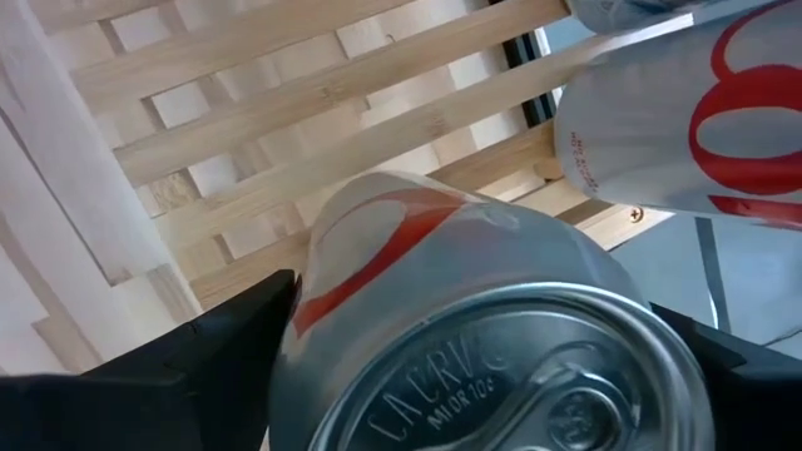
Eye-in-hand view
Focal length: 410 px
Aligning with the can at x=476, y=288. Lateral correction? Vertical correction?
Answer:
Move the gripper 0.1 inches to the right and 1.0 inches up.
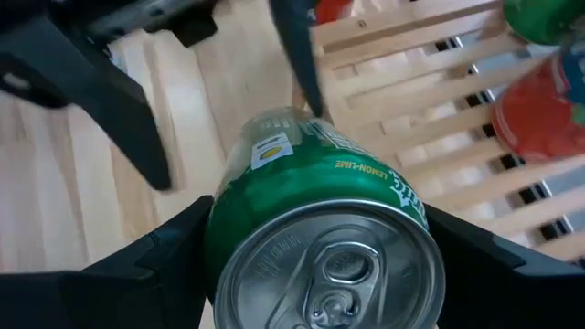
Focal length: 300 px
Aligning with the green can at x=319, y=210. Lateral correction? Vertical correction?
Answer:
Move the gripper 0.2 inches to the left and 0.9 inches up.
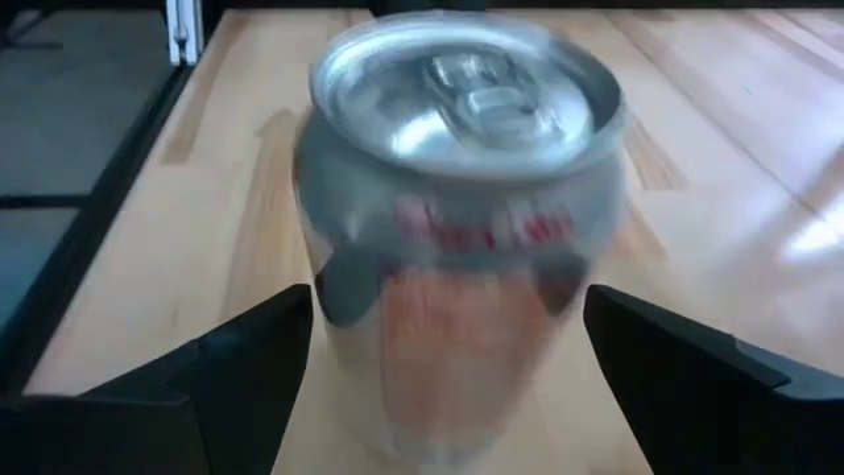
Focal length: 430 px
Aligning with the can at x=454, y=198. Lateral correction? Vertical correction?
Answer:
Move the gripper 0.2 inches to the left and 1.4 inches up.
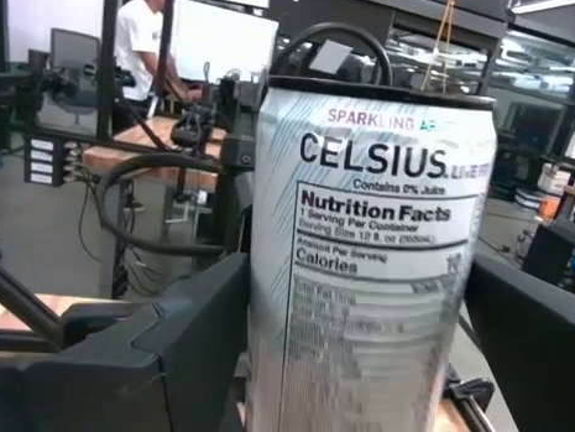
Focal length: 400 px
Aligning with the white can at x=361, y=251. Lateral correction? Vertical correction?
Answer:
Move the gripper 0.2 inches to the left and 0.9 inches up.
